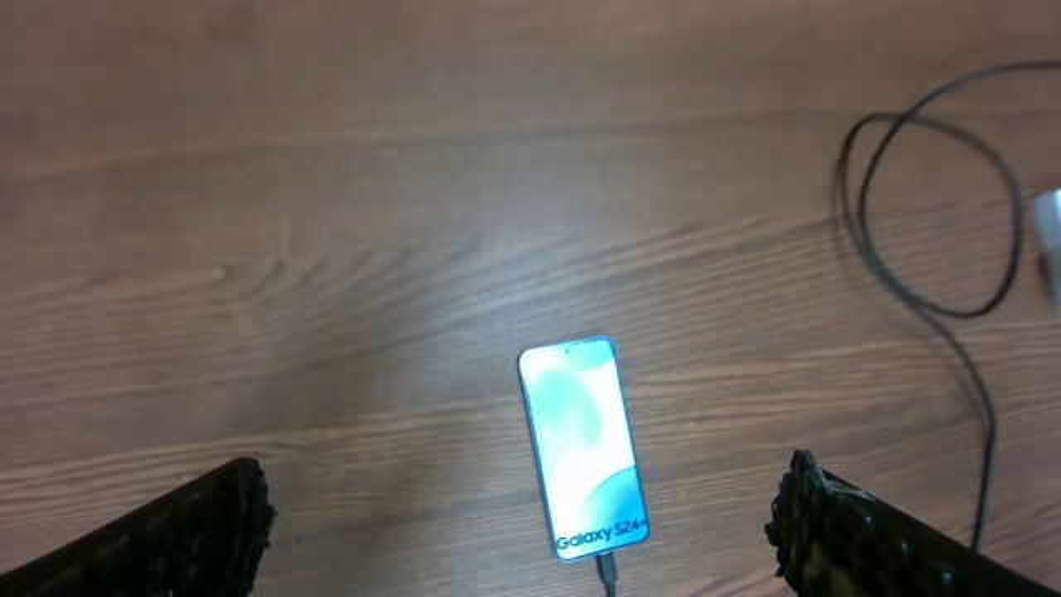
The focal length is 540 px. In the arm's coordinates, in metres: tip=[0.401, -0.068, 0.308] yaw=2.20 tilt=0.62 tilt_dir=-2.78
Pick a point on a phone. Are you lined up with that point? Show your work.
Phone: at (569, 372)
Spot straight below the gripper: (450, 403)
Error right in the picture ≈ 0.088 m
Error up in the picture ≈ 0.024 m
Picture right, in the arm's axes = (cos(yaw), sin(yaw)) = (cos(2.20), sin(2.20)) = (-0.589, 0.808)
Picture up, in the arm's axes = (-sin(yaw), cos(yaw)) = (-0.808, -0.589)
Move = error right × picture right + error up × picture up = 0.088 × (-0.589, 0.808) + 0.024 × (-0.808, -0.589) = (-0.071, 0.057) m
Goal = tip + move = (0.401, -0.068) + (-0.071, 0.057) = (0.330, -0.011) m
Distance to move = √((-0.071)² + 0.057²) = 0.091 m
Lined up (within 0.02 m)? 0.091 ≥ 0.02, so no
